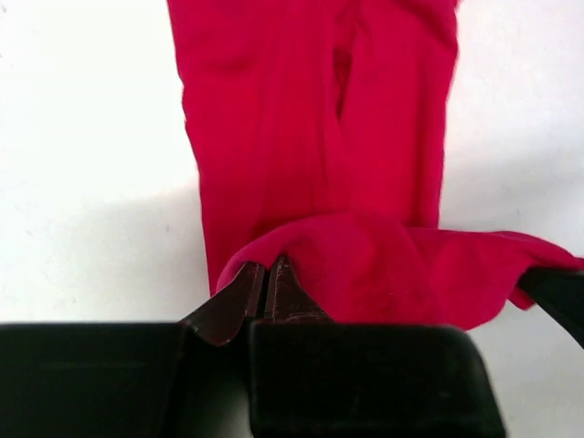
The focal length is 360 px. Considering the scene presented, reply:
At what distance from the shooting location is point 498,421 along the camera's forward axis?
1.21 inches

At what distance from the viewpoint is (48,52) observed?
0.223 metres

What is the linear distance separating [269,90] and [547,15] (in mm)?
232

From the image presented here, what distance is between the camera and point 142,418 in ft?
0.099

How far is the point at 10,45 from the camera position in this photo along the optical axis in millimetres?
219

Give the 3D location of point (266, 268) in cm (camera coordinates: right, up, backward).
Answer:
(-0.9, -1.7, -12.6)

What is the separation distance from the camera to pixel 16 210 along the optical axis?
0.768 ft

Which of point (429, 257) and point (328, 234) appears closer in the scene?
point (328, 234)

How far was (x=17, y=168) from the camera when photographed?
0.755ft

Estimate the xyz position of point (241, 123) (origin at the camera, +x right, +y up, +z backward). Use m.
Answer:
(-0.035, 0.066, -0.252)

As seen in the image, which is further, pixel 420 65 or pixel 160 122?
pixel 420 65

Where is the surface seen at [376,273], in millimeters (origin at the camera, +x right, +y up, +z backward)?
(42, -27, -181)

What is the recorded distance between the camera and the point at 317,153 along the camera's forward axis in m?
0.266

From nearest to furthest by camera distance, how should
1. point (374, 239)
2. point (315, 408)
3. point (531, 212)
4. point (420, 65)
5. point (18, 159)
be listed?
point (315, 408) < point (374, 239) < point (18, 159) < point (420, 65) < point (531, 212)

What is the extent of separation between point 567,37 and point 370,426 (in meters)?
0.381

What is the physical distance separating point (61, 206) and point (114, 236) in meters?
0.039

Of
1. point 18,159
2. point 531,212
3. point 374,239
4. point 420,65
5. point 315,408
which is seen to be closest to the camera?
point 315,408

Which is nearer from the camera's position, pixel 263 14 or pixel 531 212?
pixel 263 14

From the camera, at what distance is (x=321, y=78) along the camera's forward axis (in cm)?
25.5

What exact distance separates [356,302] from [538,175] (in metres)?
0.242

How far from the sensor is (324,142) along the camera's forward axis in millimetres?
264

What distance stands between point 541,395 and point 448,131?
11.03 inches

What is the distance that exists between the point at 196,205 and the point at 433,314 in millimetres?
168
